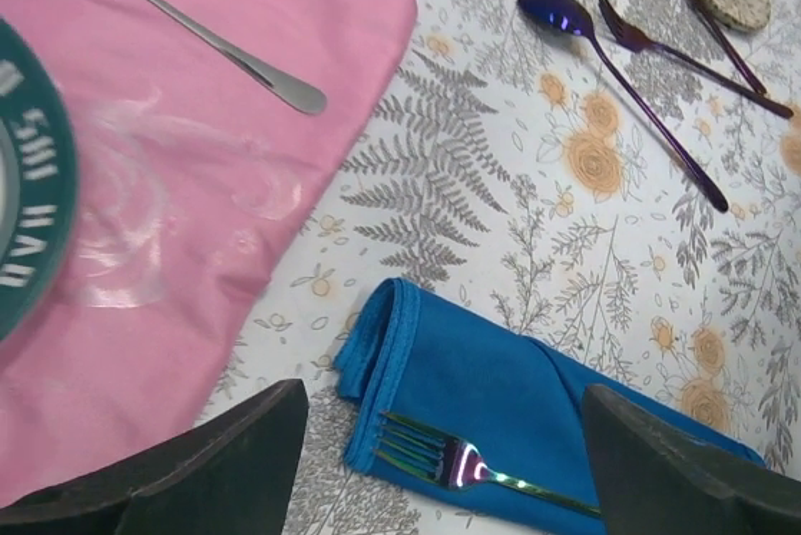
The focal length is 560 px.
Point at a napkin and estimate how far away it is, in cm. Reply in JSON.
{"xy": [421, 359], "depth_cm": 24.9}
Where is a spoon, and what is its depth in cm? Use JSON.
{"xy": [552, 7], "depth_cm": 36.5}
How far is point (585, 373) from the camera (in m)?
0.294
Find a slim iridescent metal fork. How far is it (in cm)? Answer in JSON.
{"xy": [437, 458], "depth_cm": 25.4}
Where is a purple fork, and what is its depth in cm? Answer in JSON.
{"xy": [628, 35], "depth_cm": 40.6}
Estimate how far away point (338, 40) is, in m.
0.298
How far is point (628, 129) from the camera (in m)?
0.384
